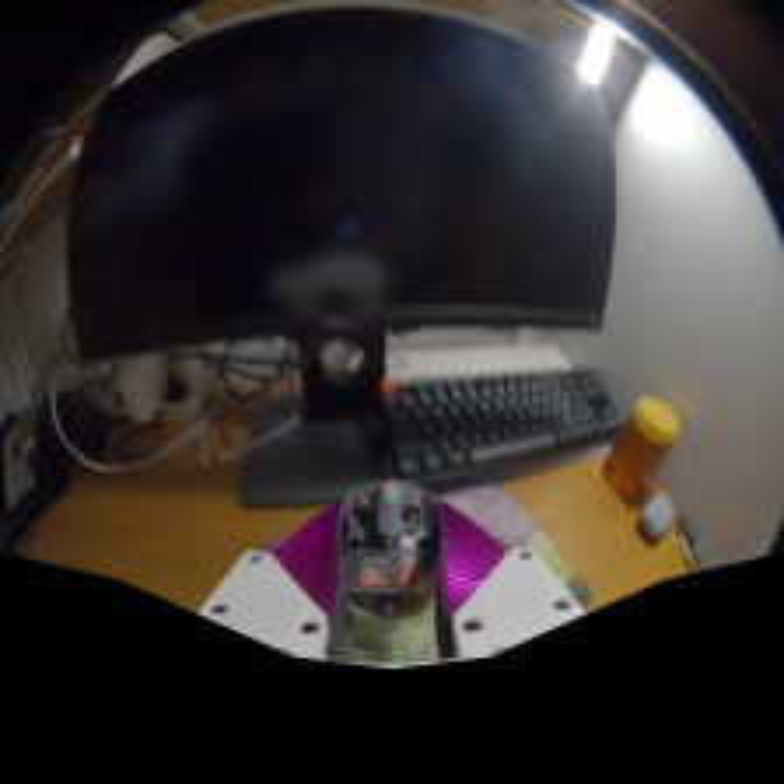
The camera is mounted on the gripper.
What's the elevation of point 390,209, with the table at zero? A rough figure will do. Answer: Its height is 27 centimeters.
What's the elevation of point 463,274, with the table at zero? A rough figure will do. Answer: Its height is 22 centimeters.
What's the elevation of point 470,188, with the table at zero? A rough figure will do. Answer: It's 29 centimeters up.
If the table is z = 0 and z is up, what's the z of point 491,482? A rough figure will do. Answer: It's 0 centimeters up.
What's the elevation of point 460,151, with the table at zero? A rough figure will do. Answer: Its height is 32 centimeters.
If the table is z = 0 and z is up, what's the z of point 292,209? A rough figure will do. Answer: Its height is 27 centimeters.
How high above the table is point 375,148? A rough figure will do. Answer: It's 32 centimeters up.
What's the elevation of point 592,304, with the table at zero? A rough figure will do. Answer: Its height is 21 centimeters.
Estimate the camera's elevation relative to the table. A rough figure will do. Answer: It's 27 centimeters up.
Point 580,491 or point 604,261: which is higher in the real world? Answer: Point 604,261 is higher.
